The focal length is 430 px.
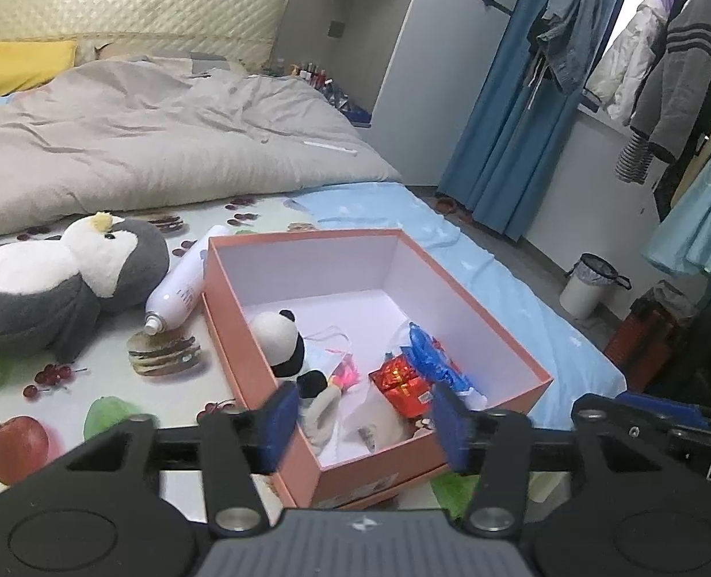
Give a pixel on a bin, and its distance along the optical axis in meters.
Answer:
(592, 284), 1.957 meters

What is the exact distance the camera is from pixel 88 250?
453 mm

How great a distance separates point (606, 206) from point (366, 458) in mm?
2274

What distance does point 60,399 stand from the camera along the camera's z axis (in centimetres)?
39.3

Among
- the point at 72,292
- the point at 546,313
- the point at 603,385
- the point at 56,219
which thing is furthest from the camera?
the point at 546,313

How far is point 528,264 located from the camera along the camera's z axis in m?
2.379

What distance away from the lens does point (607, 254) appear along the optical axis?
6.848ft

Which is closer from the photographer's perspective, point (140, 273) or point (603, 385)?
point (140, 273)

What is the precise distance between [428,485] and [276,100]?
1.256m

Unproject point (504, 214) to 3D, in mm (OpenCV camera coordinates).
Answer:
(873, -440, 2407)

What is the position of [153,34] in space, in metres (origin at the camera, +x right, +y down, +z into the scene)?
(-0.910, -1.139, 1.528)

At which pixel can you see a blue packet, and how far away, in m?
(434,359), 0.540 m

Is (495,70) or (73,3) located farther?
(495,70)

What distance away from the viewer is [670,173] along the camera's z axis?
1040mm

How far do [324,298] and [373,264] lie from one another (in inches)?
3.74

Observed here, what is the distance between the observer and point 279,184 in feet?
2.936

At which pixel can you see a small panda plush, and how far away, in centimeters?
[285, 347], 44.8 centimeters

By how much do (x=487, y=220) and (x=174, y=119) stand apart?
1.977 meters

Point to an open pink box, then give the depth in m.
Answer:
(489, 333), 0.539 m

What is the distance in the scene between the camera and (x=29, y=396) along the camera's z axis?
0.376m

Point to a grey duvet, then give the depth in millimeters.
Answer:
[138, 143], 743 millimeters

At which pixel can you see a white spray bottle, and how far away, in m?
(184, 287), 0.535 m

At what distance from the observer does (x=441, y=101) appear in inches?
87.54
